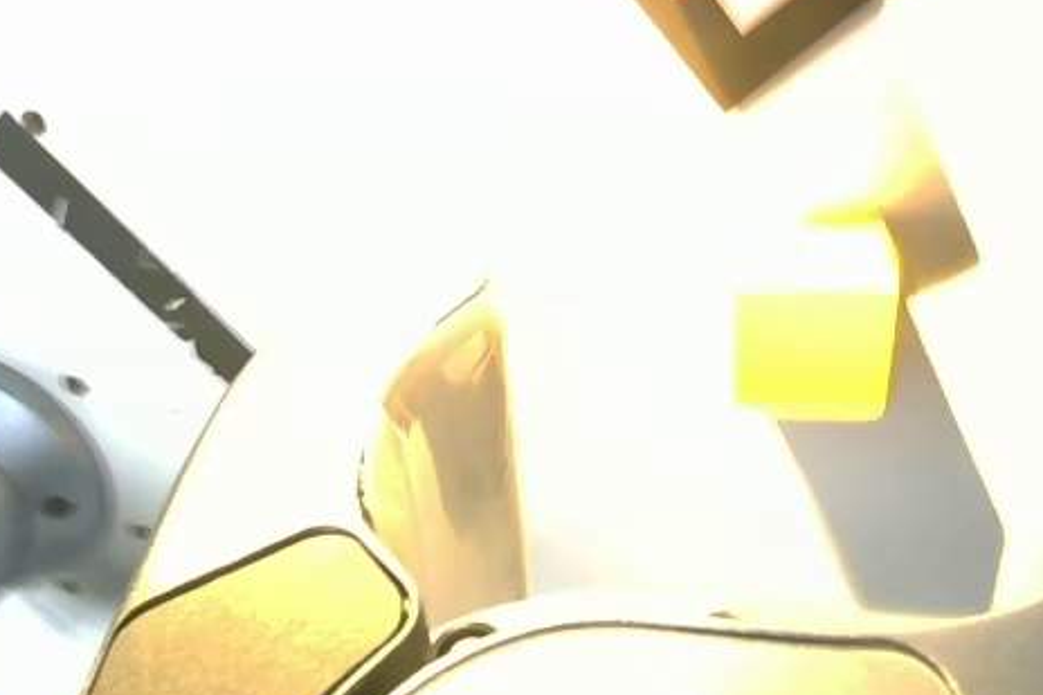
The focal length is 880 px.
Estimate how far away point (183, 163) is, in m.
0.278
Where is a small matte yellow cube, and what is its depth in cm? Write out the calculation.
Position in the image: (814, 331)
Edges: (817, 228), (817, 419)
Span in the image = 419 - 228 = 191 px
Physical span ≈ 5.2 cm
Depth = focal length · physical span / span in the image = 880 · 5.2 / 191 = 24.0 cm
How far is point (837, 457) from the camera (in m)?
0.280
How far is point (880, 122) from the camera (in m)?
0.231
